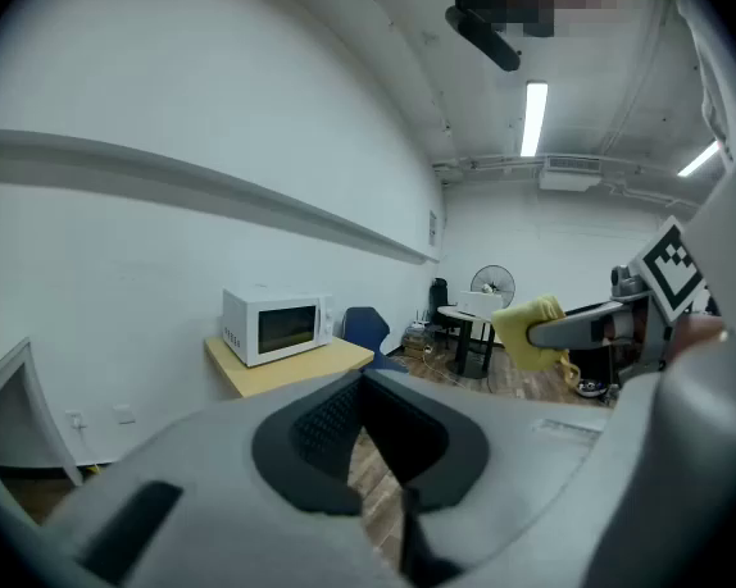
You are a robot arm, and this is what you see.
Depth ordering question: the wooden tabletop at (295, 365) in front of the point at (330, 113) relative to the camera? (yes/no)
yes

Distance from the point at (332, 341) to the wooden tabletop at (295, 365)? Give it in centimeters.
32.2 centimeters

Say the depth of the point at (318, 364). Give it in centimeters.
77.2 centimeters

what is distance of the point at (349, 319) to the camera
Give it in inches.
60.3 inches

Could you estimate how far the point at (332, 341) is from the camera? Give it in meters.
1.031 meters

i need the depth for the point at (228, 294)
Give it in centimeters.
70.9 centimeters

